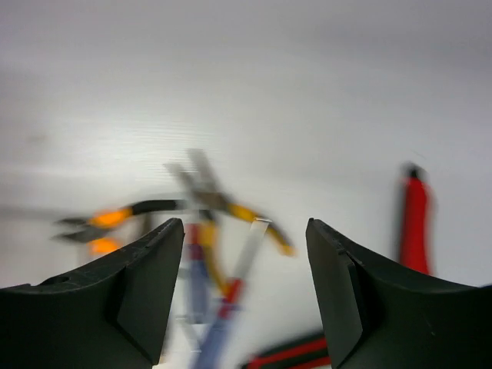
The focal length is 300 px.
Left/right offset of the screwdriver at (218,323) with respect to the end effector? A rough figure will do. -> 26 mm to the left.
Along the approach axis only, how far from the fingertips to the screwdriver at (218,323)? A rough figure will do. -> 15 mm.
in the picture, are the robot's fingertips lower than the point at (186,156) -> Yes.
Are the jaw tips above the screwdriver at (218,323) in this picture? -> Yes.
